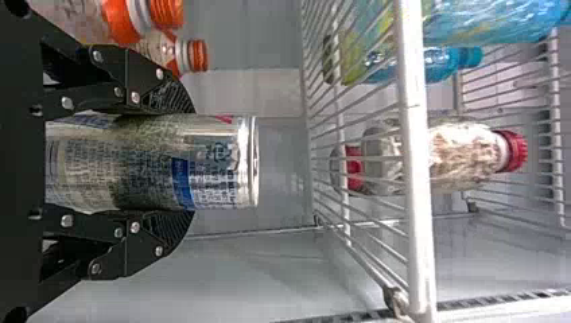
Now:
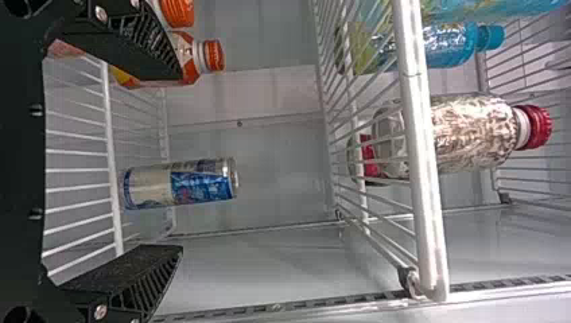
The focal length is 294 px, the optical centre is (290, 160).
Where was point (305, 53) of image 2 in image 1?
[289, 54]
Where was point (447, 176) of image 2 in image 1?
hidden
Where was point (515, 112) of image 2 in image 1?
[496, 138]
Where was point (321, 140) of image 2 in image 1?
[301, 143]
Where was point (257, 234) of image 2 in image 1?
[235, 239]
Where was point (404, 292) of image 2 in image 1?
[389, 312]
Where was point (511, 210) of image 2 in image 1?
[477, 219]
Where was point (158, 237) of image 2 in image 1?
hidden
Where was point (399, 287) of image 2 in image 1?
[383, 306]
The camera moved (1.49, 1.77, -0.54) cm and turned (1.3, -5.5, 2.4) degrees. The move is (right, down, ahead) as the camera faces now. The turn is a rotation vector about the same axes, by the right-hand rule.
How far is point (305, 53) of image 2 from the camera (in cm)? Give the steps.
Match in image 1: (289, 54)
Lens distortion: small
Without the rotation = (289, 54) rotated by (-1.3, 5.5, -2.4) degrees = (313, 61)
Parallax in x = 313 − 305 = 8 px, too small to triangulate
Estimated depth ≈ 51.0 cm
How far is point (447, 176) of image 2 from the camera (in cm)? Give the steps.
Match in image 1: hidden, so can't triangulate
Estimated depth ≈ 52.8 cm
